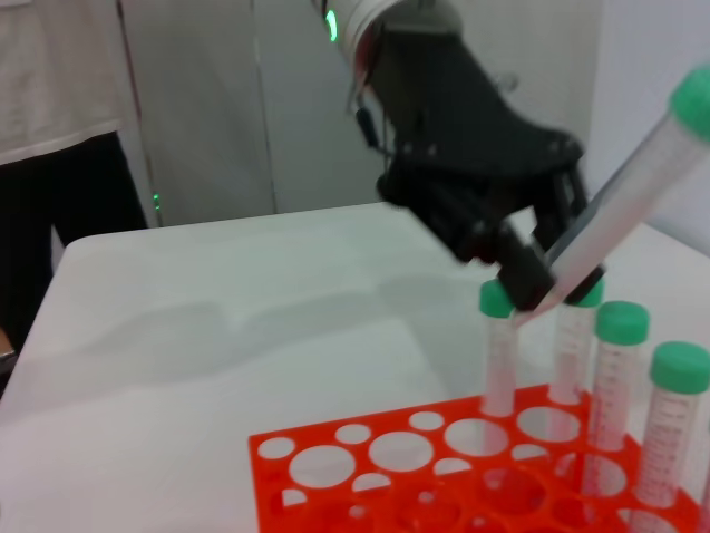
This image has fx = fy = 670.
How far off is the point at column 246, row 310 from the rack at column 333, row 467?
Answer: approximately 22.4 cm
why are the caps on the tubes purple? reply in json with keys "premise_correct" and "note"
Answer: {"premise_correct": false, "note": "the caps are green, not purple"}
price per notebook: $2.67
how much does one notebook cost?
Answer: one notebook costs $2.67.
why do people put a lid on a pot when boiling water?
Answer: it traps the heat so the water boils faster.
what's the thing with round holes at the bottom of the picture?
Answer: a red tube rack
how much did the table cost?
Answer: can't tell from the photo
